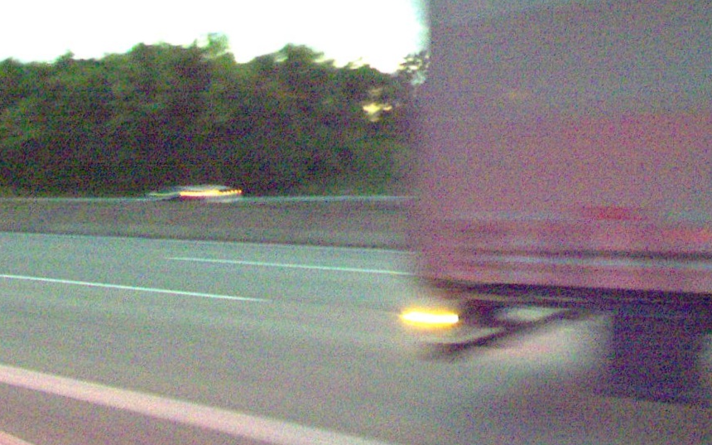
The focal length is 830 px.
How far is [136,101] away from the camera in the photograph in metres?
73.3

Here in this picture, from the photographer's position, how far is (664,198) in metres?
4.17

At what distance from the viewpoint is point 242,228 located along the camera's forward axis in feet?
71.9

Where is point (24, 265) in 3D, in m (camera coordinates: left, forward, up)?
(6.10, 16.27, -0.74)

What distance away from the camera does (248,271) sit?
1451cm

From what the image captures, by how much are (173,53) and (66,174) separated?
1570cm

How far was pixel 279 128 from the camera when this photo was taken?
70.7m

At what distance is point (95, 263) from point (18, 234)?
42.7 feet

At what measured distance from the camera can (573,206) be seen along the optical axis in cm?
451

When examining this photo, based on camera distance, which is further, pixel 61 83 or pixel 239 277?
pixel 61 83

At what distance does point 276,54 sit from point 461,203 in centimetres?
7633

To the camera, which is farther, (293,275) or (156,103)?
(156,103)

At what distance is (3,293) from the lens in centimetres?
1181

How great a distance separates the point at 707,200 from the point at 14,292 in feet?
33.3

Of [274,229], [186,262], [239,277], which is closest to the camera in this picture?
[239,277]

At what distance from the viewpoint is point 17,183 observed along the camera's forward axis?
80.1 meters

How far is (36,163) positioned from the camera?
78839 millimetres

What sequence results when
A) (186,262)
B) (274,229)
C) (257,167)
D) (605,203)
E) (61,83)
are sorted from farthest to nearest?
(61,83) > (257,167) > (274,229) > (186,262) > (605,203)

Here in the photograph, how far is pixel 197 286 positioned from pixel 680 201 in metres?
9.04

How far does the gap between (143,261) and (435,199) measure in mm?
12600

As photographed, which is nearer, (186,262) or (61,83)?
(186,262)

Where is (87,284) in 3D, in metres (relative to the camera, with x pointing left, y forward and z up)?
(3.85, 12.60, -0.84)

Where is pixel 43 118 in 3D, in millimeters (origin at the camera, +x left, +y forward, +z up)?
(28877, 80096, 9549)
